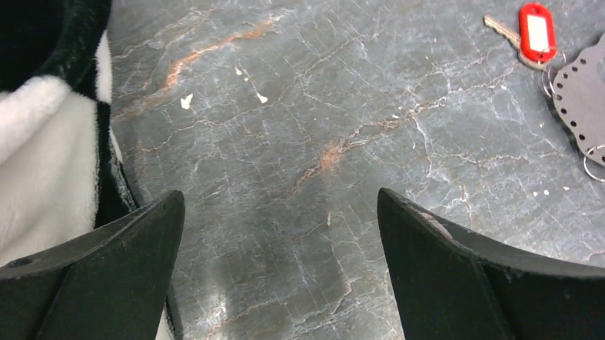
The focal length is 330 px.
lateral correction for the red tag: Right by 18.2 centimeters
end effector to the red tag axial: 14.2 centimeters
